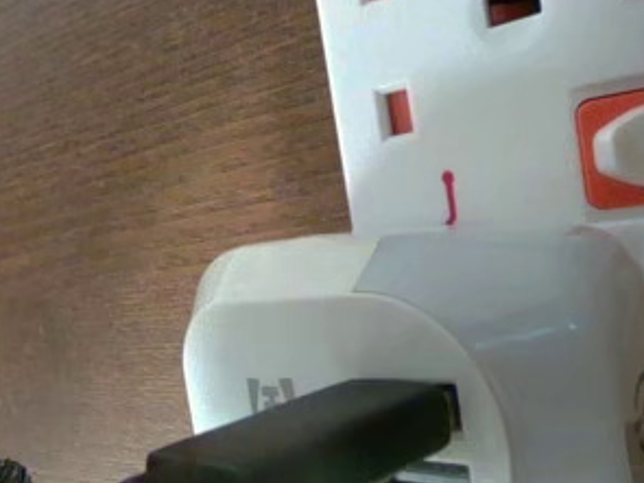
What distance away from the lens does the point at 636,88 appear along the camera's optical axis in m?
0.094

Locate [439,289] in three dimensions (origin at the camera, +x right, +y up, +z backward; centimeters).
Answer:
(1.4, -0.5, -8.0)

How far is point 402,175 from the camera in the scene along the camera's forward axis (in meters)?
0.117

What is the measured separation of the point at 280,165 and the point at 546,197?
0.080 m

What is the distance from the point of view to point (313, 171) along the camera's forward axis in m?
0.164

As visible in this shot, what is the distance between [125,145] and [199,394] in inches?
4.58

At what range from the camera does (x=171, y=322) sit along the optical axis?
0.659ft

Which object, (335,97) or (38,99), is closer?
(335,97)

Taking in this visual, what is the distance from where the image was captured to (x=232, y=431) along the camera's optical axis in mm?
66

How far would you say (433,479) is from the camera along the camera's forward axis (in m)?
0.082

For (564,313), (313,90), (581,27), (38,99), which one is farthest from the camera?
(38,99)

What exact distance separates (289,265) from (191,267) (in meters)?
0.102

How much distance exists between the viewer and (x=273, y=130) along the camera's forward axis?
169 mm

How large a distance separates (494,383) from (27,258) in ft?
0.666

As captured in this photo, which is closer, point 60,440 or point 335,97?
point 335,97

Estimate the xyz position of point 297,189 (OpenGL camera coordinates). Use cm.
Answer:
(-0.5, 1.2, -16.7)

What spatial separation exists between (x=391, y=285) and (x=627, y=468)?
3.2cm

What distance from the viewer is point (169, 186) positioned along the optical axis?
19.4 centimetres

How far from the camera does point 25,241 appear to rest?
0.791 ft

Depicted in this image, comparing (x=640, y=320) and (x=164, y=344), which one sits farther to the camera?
(x=164, y=344)

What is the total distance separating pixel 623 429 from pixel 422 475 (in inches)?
0.94

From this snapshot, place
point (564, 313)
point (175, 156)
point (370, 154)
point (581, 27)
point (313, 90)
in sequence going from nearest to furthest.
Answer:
point (564, 313) < point (581, 27) < point (370, 154) < point (313, 90) < point (175, 156)

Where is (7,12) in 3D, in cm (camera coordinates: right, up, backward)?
(-9.8, 7.2, -23.0)
